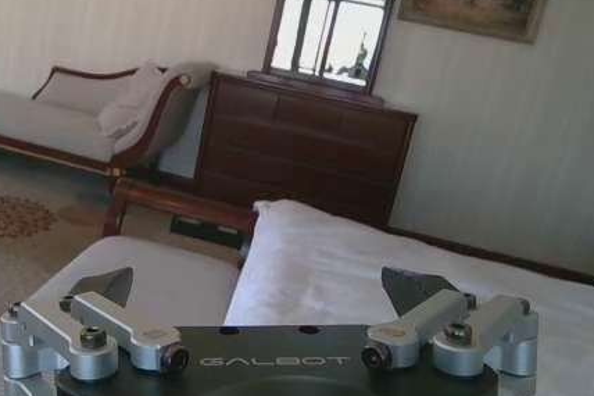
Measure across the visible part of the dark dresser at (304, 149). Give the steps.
Physical size ≈ 113.4 cm
Edge pixels: (204, 131), (402, 167)
Apparent size = √((402 − 204)² + (167 − 131)²) = 201 px
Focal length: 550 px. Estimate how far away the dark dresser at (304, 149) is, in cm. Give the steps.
Depth = focal length × physical size ÷ apparent size = 550 × 113.4 ÷ 201 = 310.3 cm
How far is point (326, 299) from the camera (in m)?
1.12
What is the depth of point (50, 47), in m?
3.77
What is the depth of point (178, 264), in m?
1.55
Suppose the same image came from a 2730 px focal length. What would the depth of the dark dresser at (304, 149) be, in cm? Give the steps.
Depth = focal length × physical size ÷ apparent size = 2730 × 113.4 ÷ 201 = 1540.2 cm
